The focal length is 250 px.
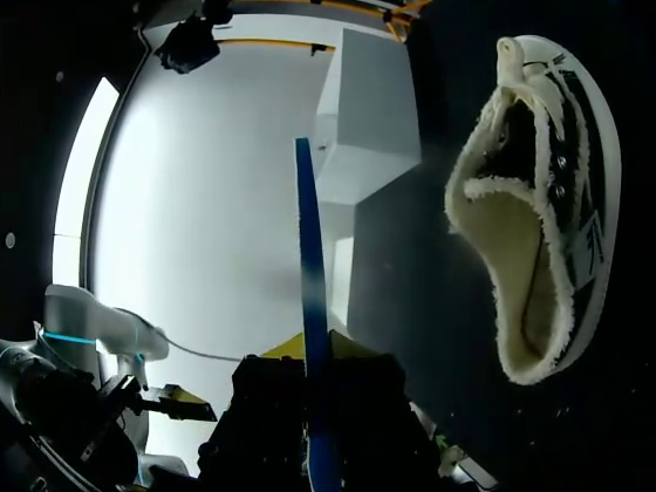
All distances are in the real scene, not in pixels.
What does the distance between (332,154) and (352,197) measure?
0.27 metres

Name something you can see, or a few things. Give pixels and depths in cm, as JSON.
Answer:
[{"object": "counter", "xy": [414, 272], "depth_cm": 36.8}]

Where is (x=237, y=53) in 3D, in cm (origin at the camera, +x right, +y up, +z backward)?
(-72.0, 155.9, -145.3)

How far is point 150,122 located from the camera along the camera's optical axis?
1.36 meters

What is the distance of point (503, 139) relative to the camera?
0.13 metres

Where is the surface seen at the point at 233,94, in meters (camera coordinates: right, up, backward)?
(-0.679, 1.107, -1.467)

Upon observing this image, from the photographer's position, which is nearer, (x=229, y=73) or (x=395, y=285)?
(x=395, y=285)

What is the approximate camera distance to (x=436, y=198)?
0.32m

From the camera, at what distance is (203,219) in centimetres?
142.3

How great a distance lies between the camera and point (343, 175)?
1.538ft

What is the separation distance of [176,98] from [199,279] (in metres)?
1.39

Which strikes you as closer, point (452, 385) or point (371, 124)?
point (452, 385)

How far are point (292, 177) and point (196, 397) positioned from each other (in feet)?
4.96

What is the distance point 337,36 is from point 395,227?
6.522ft

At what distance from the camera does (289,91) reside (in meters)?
1.54

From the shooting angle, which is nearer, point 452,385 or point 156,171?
point 452,385

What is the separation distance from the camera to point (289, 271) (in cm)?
151.8

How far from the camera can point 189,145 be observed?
1413 millimetres
